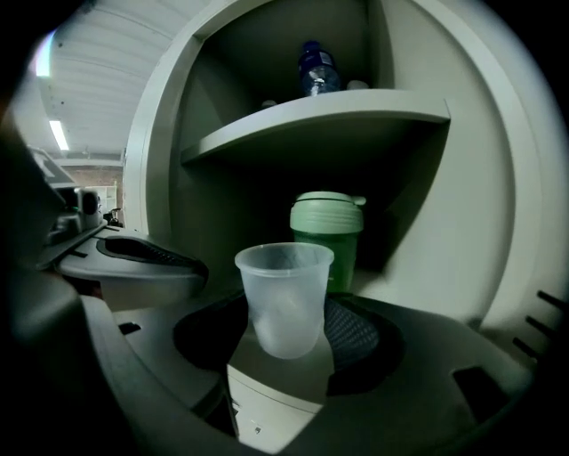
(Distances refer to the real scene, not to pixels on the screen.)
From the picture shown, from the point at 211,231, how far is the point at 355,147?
245 mm

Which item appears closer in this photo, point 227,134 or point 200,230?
point 227,134

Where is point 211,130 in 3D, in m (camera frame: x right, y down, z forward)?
(-0.128, -0.165, 0.186)

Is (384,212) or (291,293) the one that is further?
(384,212)

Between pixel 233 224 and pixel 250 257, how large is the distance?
0.18 metres

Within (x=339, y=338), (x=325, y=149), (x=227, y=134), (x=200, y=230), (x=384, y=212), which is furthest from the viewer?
(x=384, y=212)

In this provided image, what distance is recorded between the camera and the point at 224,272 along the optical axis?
238 mm

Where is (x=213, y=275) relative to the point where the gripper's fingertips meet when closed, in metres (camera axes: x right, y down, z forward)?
(-0.121, 0.036, 0.110)

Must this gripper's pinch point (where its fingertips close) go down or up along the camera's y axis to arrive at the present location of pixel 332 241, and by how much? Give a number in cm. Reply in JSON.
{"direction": "up", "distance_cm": 3.8}

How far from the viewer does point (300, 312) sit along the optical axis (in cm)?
6.8

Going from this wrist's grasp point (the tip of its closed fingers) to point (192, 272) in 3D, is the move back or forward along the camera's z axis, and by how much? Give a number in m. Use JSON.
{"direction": "back", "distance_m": 0.024}

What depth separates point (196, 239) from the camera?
0.19 m

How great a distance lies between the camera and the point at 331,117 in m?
0.08

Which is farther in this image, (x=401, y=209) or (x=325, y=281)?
(x=401, y=209)

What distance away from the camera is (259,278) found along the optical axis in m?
0.07

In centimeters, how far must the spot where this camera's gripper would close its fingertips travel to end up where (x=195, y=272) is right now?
6.6

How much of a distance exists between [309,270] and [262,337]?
0.07 m

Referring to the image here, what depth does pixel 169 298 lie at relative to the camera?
0.220ft

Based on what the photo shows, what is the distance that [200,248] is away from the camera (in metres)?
0.19

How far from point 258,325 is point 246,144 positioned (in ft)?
0.57

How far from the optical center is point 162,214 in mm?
118

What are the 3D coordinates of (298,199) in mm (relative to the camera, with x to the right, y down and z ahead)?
(15, -30, 151)

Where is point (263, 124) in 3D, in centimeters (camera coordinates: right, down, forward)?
(-1.8, -8.6, 9.7)

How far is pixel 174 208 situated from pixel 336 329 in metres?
0.22

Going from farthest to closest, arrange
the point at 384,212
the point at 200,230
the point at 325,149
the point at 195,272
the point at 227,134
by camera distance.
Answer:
the point at 384,212
the point at 200,230
the point at 325,149
the point at 227,134
the point at 195,272

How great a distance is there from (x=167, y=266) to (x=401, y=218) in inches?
10.44

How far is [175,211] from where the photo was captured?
0.15 metres
